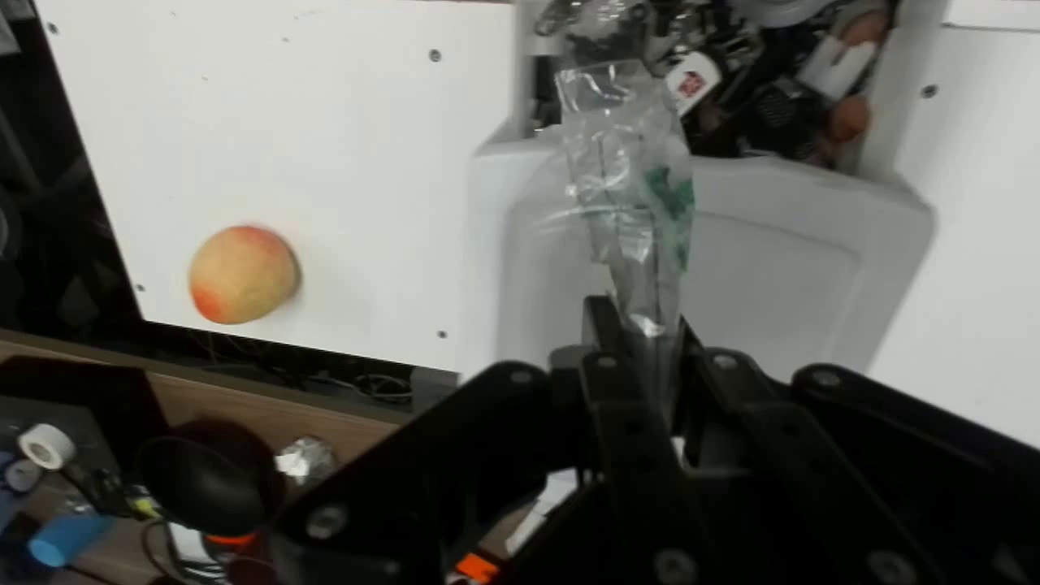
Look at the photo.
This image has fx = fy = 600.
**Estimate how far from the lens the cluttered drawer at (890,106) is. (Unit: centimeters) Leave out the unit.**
34.8

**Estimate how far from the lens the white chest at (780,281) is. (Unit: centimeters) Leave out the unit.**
23.6

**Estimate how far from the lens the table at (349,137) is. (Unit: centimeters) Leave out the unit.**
43.0

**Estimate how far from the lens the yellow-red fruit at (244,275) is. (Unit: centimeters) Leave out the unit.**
44.2

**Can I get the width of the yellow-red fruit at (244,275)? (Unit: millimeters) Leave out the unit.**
82

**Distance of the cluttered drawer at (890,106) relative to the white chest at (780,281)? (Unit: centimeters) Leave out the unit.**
19.1

